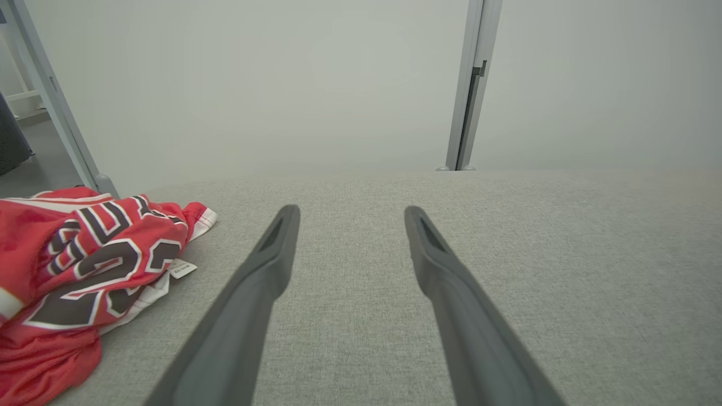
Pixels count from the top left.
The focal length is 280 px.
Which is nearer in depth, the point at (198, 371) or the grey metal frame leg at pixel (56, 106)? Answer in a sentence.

When the point at (198, 371) and the grey metal frame leg at pixel (56, 106) are compared by distance to the camera, the closer is the point at (198, 371).

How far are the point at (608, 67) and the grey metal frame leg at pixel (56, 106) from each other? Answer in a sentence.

Going straight from the point at (608, 67) to the grey metal frame leg at pixel (56, 106) covers 1344mm.

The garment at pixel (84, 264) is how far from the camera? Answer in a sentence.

From the lens, the garment at pixel (84, 264) is about 178mm away.

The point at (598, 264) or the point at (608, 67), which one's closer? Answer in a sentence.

Weighing the point at (608, 67) against the point at (598, 264) for camera distance, the nearer is the point at (598, 264).

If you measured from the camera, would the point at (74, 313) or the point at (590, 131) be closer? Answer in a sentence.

Comparing how far the point at (74, 313) and the point at (590, 131) are from the camera, the nearer is the point at (74, 313).

